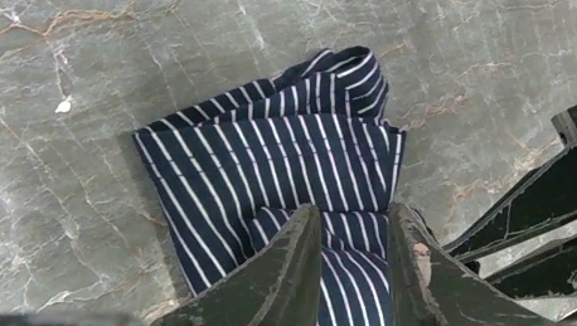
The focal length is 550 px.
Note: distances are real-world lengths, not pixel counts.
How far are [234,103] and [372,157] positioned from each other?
63 mm

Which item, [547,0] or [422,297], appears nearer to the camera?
[422,297]

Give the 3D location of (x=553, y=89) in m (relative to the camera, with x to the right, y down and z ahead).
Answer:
(0.167, -0.046, 0.324)

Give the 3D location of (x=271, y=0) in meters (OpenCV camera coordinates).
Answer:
(-0.007, -0.071, 0.238)

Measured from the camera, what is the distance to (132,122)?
209mm

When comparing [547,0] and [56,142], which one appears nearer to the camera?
[56,142]

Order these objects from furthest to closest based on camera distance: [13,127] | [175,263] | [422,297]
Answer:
[175,263] > [13,127] > [422,297]

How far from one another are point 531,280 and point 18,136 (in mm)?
177

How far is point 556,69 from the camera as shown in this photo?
32.6cm

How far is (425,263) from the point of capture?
0.098 metres

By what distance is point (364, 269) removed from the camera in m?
0.209

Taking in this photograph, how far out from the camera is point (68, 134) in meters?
0.199

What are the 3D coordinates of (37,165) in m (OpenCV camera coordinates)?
(-0.083, 0.001, 0.194)

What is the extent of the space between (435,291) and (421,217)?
18.8cm

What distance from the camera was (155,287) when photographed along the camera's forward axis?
0.208 meters

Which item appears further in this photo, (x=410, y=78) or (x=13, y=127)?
(x=410, y=78)

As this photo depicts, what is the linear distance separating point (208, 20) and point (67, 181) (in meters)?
0.082

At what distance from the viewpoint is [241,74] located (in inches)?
9.02

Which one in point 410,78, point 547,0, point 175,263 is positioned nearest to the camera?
point 175,263

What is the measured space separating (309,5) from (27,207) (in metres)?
0.139

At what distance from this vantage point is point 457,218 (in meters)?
0.279

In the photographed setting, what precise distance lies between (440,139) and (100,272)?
17.1 centimetres

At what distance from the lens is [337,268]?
0.669ft
